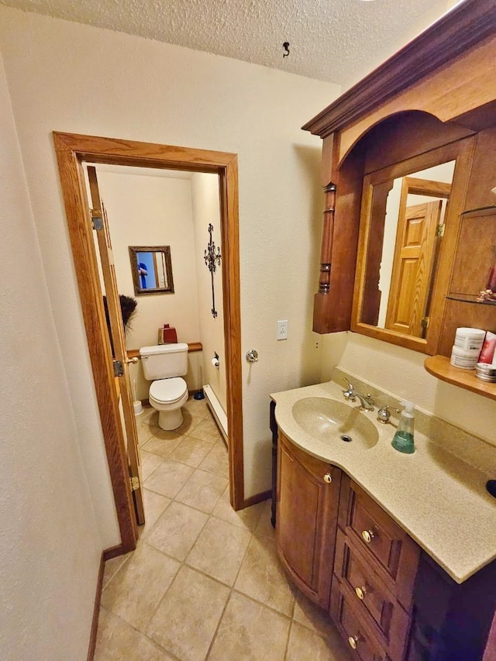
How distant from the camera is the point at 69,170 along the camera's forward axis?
1005mm

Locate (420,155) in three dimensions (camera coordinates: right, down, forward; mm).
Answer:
(670, -680, 1001)

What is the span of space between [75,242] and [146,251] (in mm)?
1826

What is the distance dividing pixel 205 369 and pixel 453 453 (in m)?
2.52

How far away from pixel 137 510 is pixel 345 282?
1.83m

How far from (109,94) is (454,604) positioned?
1946 mm

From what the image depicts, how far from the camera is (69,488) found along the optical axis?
1046 mm

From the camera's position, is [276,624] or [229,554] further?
[229,554]

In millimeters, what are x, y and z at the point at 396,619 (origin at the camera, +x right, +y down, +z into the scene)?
(439, 855, 763)

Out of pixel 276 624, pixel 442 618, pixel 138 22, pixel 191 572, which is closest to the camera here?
pixel 442 618

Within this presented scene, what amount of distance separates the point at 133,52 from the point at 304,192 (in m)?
0.91

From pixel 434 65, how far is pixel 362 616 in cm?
180

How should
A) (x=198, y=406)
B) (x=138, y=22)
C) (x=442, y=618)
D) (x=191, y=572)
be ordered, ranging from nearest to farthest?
(x=442, y=618) → (x=138, y=22) → (x=191, y=572) → (x=198, y=406)

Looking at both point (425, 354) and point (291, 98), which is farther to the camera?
point (291, 98)

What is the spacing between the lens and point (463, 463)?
36.5 inches

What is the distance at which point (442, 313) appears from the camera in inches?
37.5

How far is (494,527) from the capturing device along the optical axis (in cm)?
70

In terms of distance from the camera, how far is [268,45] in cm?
108

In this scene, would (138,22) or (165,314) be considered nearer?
(138,22)

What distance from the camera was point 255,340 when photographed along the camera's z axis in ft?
4.84

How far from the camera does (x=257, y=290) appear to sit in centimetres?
141

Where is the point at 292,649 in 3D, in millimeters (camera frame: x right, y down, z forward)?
(187, 1338, 1080)

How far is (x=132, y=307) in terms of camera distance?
9.09ft
